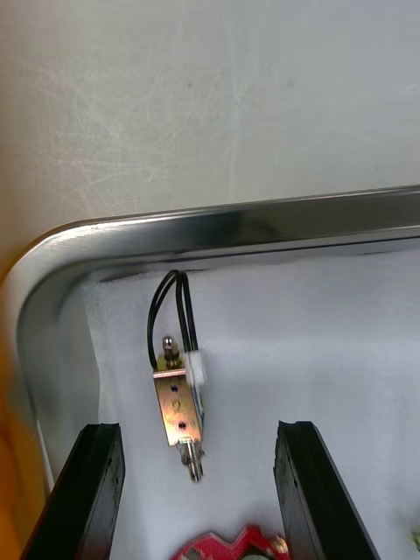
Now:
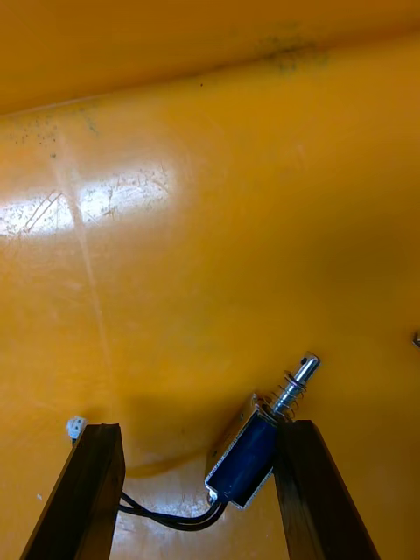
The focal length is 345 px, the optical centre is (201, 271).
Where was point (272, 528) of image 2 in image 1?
out of view
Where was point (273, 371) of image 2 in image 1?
out of view
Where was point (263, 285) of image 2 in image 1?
out of view
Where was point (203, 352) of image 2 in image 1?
out of view
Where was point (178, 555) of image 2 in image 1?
out of view
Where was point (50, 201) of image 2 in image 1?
out of view
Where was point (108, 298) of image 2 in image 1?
out of view
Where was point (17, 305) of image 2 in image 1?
out of view
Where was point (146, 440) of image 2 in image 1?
out of view
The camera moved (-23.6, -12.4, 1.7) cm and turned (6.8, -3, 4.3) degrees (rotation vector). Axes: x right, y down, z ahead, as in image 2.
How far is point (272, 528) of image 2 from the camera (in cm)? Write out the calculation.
Same point in image 1: out of view, so can't triangulate
Depth ≈ 11.9 cm
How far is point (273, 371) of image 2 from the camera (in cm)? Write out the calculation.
Same point in image 1: out of view, so can't triangulate
Depth ≈ 11.4 cm
